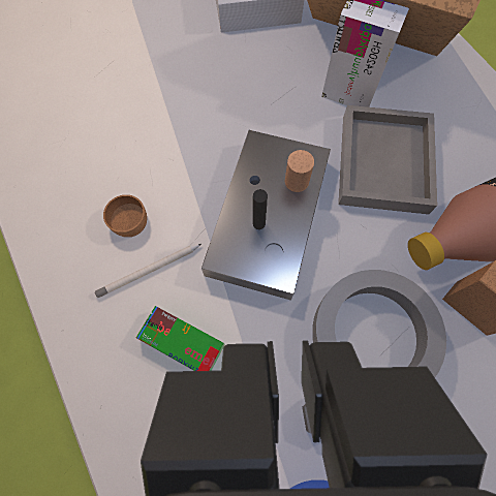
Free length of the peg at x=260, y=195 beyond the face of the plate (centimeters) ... 5.5
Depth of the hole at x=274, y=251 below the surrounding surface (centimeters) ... 0.4
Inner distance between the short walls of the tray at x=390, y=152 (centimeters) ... 9.2
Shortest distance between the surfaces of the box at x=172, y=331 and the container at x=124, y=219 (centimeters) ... 7.5
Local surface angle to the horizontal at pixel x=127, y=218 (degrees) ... 0
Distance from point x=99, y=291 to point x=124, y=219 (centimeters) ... 7.4
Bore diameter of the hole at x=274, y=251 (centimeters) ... 1.7
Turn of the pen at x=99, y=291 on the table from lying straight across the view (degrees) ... 28
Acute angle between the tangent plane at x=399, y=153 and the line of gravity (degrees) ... 90
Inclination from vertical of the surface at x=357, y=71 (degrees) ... 0
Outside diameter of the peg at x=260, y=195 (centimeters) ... 1.1
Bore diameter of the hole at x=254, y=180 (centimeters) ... 1.0
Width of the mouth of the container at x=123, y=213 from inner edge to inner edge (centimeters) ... 3.6
